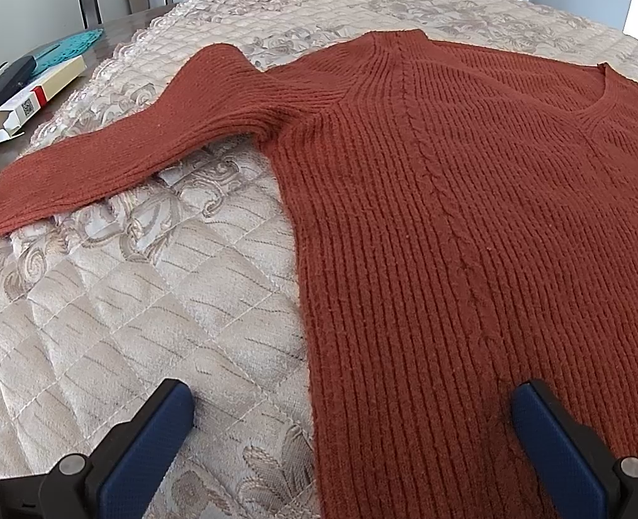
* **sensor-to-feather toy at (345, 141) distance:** no feather toy in view
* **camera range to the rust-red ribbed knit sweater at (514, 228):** 139 millimeters
